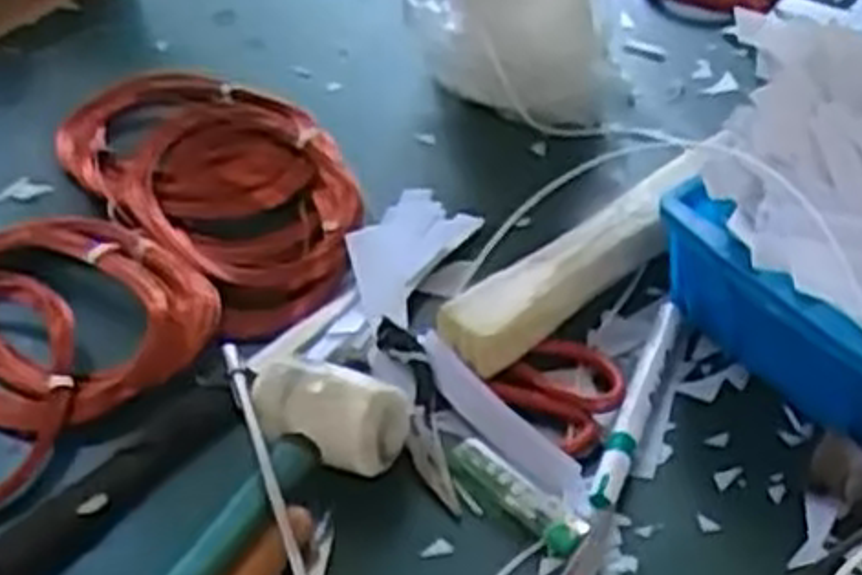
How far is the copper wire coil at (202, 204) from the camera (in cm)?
78.4
